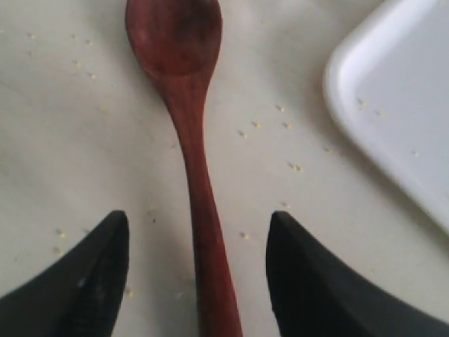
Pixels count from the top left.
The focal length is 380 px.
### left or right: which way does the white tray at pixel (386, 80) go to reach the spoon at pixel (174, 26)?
left

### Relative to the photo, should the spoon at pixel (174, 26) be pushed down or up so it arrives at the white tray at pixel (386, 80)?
down

